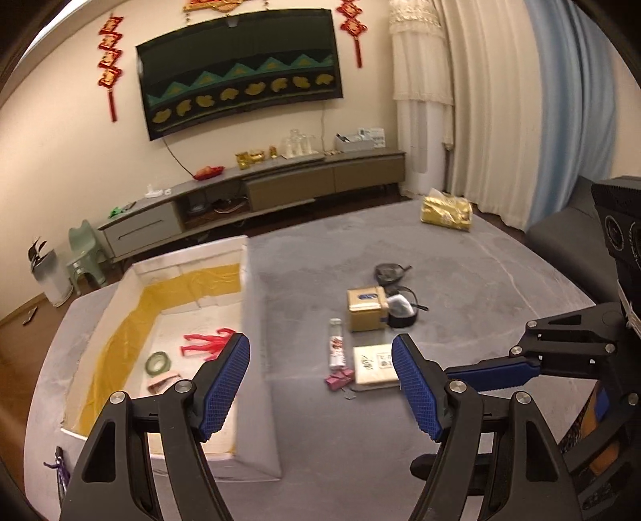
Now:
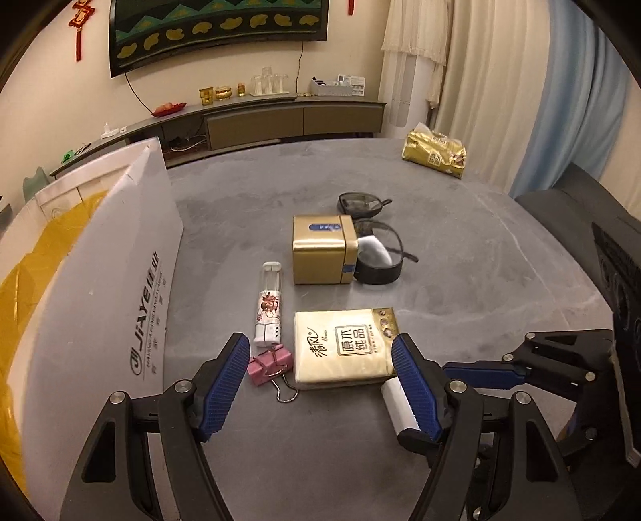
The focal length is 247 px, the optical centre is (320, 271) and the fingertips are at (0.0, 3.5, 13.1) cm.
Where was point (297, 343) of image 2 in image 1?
[355, 364]
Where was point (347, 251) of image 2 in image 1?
[382, 310]
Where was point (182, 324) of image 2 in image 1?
[280, 360]
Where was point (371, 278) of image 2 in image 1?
[398, 324]
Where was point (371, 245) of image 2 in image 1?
[398, 302]
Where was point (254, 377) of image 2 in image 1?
[331, 386]
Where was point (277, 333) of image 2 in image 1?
[343, 361]
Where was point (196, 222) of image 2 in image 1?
[274, 291]
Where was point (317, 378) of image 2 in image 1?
[367, 381]
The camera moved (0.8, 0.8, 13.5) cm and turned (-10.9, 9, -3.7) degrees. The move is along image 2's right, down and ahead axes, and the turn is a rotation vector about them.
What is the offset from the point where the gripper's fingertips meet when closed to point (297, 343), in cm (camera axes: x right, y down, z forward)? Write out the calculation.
Match in image 1: (355, 364)
Lens distortion: too large to triangulate
Depth by eye ≈ 15.6 cm
Right of the camera = (x - centre x) × depth / focal length = (297 - 320) × 15.6 / 247 = -1.5 cm
Down from the camera = (y - centre y) × depth / focal length = (343 - 271) × 15.6 / 247 = 4.5 cm
From the fingertips = (right, down, depth) - fingertips = (-1.5, 4.5, 15.6) - (0.0, 3.5, 13.1) = (-1.5, 1.0, 2.5) cm
Would closing now pinch that exact spot? no
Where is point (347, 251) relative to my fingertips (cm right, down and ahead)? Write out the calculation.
Match in image 1: (382, 310)
Lens distortion: small
Without the rotation = (382, 310) rotated by (10.9, -9, 3.7) degrees = (340, 265)
Parallax in y = 265 - 251 = 14 px
Pixels from centre = 265 - 271 = -6 px
Depth = (focal length × move down - pixels from centre × move ahead) / parallax = (247 × 0.8 - (-6) × 13.5) / 14 = (197.6 - (-81)) / 14 = 278.6 / 14 = 19.9 cm
Right of the camera = (x - centre x) × depth / focal length = (347 - 320) × 19.9 / 247 = 2.2 cm
Down from the camera = (y - centre y) × depth / focal length = (251 - 271) × 19.9 / 247 = -1.6 cm
From the fingertips = (right, down, depth) - fingertips = (2.2, -1.6, 19.9) - (0.0, 3.5, 13.1) = (2.2, -5.1, 6.8) cm
Would closing now pinch that exact spot? no
